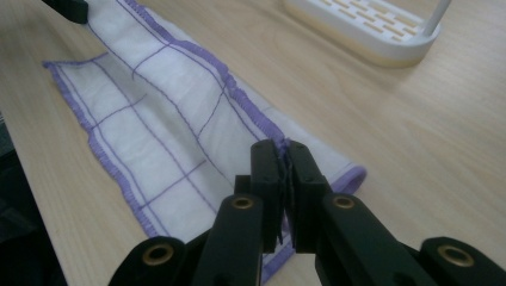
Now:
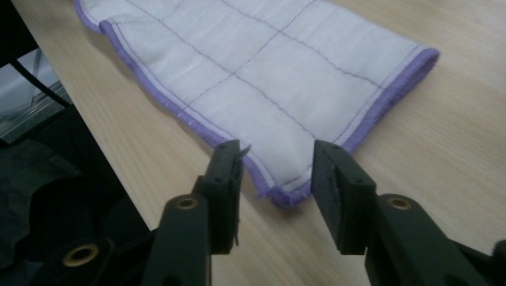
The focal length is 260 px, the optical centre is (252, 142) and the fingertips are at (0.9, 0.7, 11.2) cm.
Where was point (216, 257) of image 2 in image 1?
out of view
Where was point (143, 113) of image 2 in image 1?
[100, 205]
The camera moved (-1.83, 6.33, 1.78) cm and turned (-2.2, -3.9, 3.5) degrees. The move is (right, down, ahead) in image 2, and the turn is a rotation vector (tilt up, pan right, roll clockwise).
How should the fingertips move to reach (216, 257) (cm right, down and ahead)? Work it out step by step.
Same point in image 1: out of view, so can't triangulate
Depth by eye ≈ 12.5 cm
Right of the camera = (x − centre x) × depth / focal length = (216 − 252) × 12.5 / 260 = -1.7 cm
Down from the camera = (y − centre y) × depth / focal length = (257 − 142) × 12.5 / 260 = 5.5 cm
Offset = (right, down, depth) − fingertips = (-1.7, 5.5, 12.5) − (0.9, 0.7, 11.2) = (-2.6, 4.8, 1.3) cm
Would the fingertips close on that exact spot? no
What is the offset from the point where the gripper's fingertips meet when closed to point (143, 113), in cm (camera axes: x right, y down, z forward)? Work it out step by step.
Same point in image 1: (100, 205)
Lens distortion: small
With the camera's turn undone = (100, 205) rotated by (2.2, 3.9, -3.5) degrees = (128, 201)
Shift in y = 201 − 113 = 88 px
Pixels from centre = 201 − 142 = 59 px
Depth = (focal length × move down − pixels from centre × move ahead) / shift = (260 × 6.33 − 59 × 1.78) / 88 = (1645.8 − 105.02) / 88 = 1540.78 / 88 = 17.5 cm
Right of the camera = (x − centre x) × depth / focal length = (143 − 252) × 17.5 / 260 = -7.3 cm
Down from the camera = (y − centre y) × depth / focal length = (113 − 142) × 17.5 / 260 = -2.0 cm
Offset = (right, down, depth) − fingertips = (-7.3, -2.0, 17.5) − (0.9, 0.7, 11.2) = (-8.2, -2.7, 6.3) cm
Would the fingertips close on that exact spot? no
